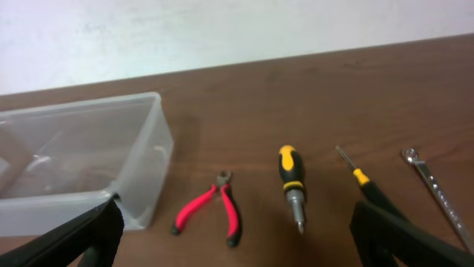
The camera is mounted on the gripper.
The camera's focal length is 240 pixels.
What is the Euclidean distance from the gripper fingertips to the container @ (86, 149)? It's 44.2 centimeters.
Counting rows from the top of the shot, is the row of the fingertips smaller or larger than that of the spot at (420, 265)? The row number is smaller for the fingertips.
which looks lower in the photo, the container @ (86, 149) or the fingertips The fingertips are lower in the photo.
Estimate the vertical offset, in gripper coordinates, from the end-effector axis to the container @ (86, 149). Move the gripper 14.1 centimeters down.
